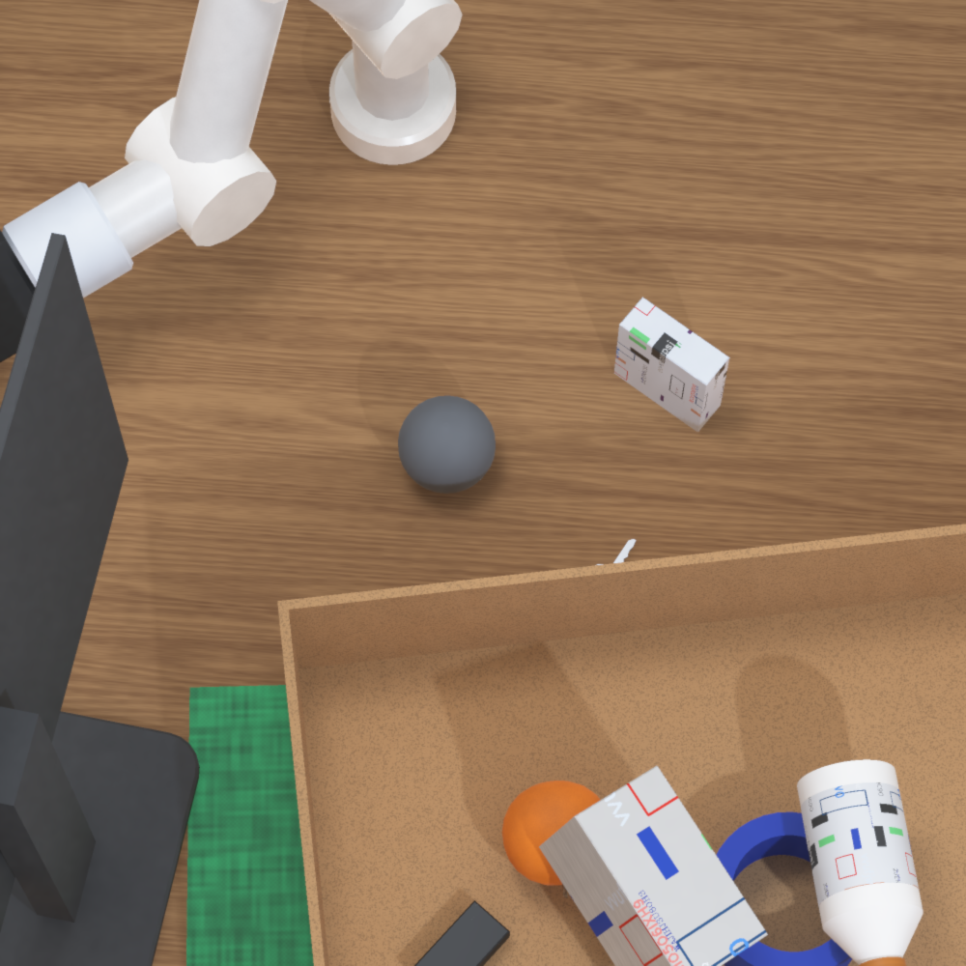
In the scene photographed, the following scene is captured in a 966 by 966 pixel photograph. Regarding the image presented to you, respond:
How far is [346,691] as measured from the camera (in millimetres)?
1952

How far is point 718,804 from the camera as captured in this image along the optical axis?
1923mm

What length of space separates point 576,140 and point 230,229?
0.305m

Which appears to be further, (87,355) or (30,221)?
(30,221)

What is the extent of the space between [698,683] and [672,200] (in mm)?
367

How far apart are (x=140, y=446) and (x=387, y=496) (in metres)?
0.176

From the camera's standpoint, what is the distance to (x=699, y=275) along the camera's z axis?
2076 millimetres

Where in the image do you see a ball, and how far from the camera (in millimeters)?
[446,444], 1956 millimeters

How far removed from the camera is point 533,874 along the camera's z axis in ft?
6.104

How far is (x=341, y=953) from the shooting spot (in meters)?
1.884

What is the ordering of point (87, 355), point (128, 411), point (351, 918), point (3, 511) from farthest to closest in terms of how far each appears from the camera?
point (128, 411) > point (351, 918) > point (87, 355) > point (3, 511)

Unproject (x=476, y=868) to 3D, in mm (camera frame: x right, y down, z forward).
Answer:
(-4, 252, 1906)

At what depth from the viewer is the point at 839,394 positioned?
204.1 centimetres

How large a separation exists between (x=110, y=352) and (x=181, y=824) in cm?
35.2

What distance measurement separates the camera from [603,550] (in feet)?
6.548

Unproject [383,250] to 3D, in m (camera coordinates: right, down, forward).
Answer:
(-0.071, -0.166, 2.083)

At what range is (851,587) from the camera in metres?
1.942

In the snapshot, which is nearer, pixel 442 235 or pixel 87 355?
pixel 87 355
